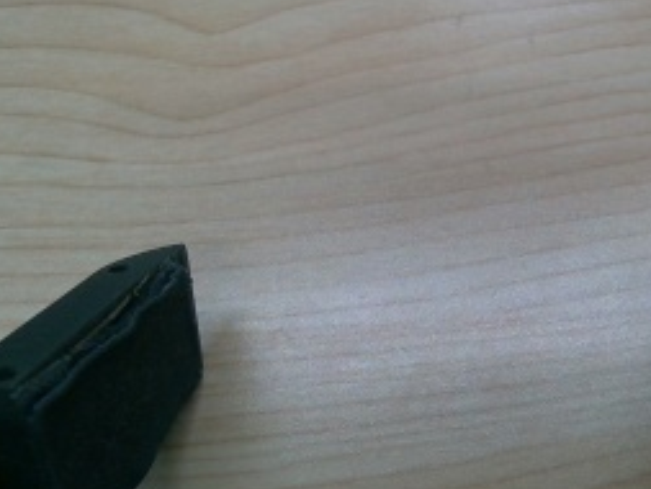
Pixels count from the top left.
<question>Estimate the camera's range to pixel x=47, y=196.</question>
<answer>~126 mm</answer>
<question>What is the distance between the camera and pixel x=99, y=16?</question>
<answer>~145 mm</answer>
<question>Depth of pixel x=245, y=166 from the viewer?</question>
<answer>~121 mm</answer>
